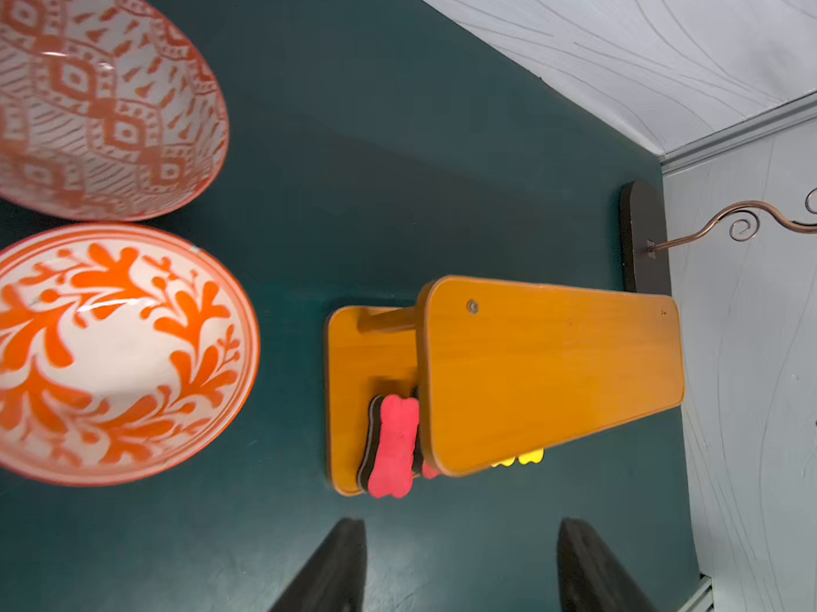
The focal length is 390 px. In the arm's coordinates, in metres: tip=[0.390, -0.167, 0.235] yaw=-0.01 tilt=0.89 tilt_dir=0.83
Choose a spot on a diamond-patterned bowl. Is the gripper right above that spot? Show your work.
Diamond-patterned bowl: pixel (63, 93)
Going straight down, the gripper lands at: (251, 442)
Error right in the image ≈ -0.110 m
Error up in the image ≈ 0.183 m
Image right, in the arm's axes = (cos(yaw), sin(yaw)) = (cos(-0.01), sin(-0.01)) = (1.000, -0.010)
Image up, in the arm's axes = (-sin(yaw), cos(yaw)) = (0.010, 1.000)
Move = error right * image right + error up * image up = -0.110 * (1.000, -0.010) + 0.183 * (0.010, 1.000) = (-0.108, 0.184) m
Goal = tip + move = (0.390, -0.167) + (-0.108, 0.184) = (0.282, 0.017) m
Length of the move = sqrt((-0.108)^2 + 0.184^2) = 0.213 m
Lined up (within 0.02 m)? 0.213 >= 0.02, so no
